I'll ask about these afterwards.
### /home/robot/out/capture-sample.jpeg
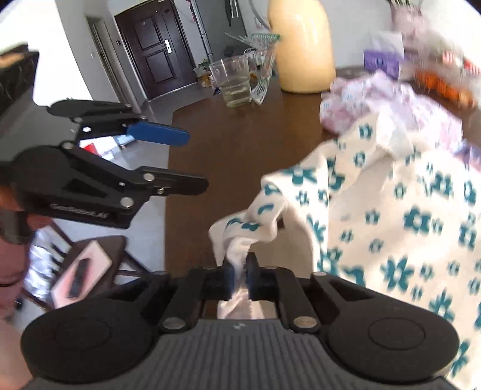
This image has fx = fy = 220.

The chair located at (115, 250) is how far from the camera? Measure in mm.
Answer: 645
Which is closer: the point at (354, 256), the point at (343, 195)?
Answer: point at (354, 256)
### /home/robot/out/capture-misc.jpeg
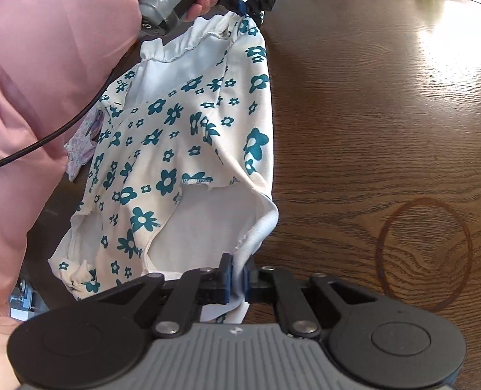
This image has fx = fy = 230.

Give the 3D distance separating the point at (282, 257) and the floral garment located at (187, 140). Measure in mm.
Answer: 160
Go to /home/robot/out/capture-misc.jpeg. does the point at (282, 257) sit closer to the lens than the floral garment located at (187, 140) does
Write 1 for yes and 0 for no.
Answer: 1
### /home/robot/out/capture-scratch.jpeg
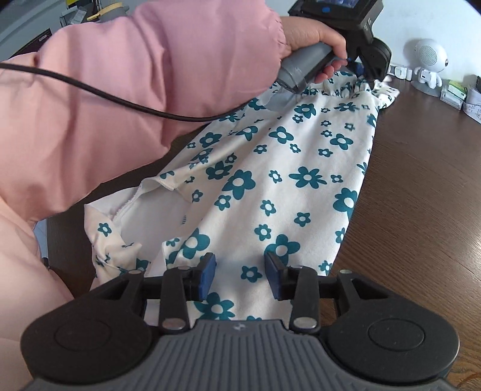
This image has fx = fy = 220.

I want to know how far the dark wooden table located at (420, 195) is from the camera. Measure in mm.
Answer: 177
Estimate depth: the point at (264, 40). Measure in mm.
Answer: 154
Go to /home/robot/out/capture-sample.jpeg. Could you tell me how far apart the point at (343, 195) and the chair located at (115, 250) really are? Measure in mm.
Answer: 701
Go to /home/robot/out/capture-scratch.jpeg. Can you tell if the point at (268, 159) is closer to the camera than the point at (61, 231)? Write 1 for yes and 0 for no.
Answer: 1
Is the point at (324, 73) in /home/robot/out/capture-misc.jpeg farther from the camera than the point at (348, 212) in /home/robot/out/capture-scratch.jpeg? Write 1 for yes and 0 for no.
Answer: 1
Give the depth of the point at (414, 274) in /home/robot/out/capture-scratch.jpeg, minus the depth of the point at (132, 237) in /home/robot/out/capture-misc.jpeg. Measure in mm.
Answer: -79
